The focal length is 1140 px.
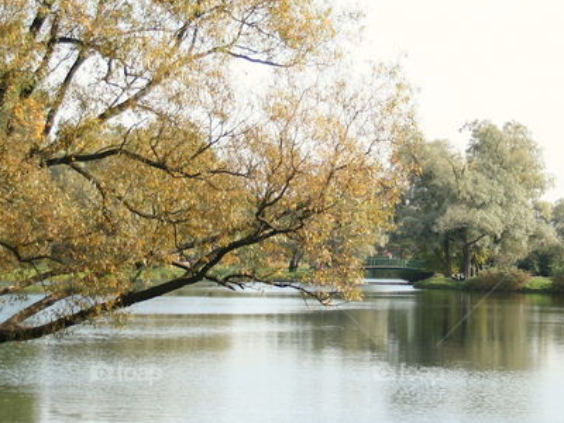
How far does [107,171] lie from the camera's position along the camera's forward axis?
920 inches

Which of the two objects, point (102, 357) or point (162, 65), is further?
point (102, 357)

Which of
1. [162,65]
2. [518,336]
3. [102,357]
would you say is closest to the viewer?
[162,65]

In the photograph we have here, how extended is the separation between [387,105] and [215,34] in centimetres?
373

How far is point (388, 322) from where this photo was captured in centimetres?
5513

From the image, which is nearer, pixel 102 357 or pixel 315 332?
pixel 102 357

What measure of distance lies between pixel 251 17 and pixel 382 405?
988cm

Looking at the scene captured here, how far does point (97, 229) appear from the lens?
881 inches

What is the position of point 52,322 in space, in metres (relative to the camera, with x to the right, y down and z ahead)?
(-4.63, 2.22, 23.99)

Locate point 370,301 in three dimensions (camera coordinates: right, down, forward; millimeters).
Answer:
(5809, 5859, 75540)

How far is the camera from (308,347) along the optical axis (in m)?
41.6

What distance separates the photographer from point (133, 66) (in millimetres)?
22288

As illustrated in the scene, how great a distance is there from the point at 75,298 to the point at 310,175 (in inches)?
218

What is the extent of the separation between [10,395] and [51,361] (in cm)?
752

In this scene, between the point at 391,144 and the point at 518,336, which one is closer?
the point at 391,144

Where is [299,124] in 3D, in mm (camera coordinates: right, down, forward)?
(349, -1724, 22692)

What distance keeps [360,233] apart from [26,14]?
25.2ft

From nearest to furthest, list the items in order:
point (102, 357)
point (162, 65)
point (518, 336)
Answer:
point (162, 65), point (102, 357), point (518, 336)

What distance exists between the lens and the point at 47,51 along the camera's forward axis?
22.0m

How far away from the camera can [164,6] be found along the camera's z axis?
22551mm

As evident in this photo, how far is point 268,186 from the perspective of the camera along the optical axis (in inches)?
894

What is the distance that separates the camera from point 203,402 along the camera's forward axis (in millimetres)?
27427

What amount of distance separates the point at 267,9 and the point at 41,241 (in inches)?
252
